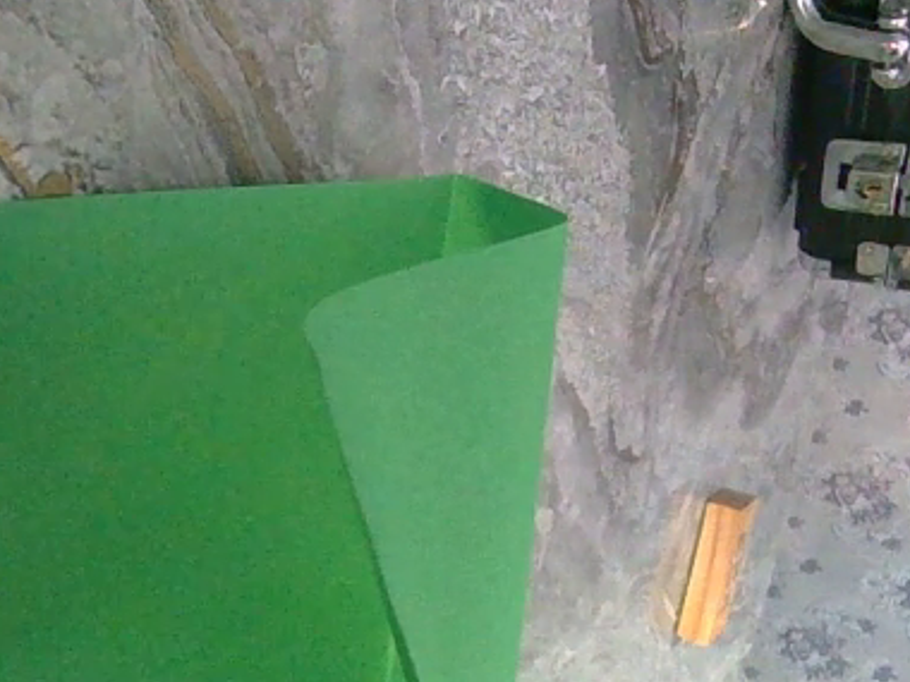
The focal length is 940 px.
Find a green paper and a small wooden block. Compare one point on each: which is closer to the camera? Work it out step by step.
Green paper: at (56, 551), depth ≈ 10.0 cm
Small wooden block: at (726, 510), depth ≈ 37.4 cm
Depths: 10.0 < 37.4
Answer: green paper
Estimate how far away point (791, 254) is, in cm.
39.0
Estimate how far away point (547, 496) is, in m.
0.227
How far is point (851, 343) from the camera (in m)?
0.647
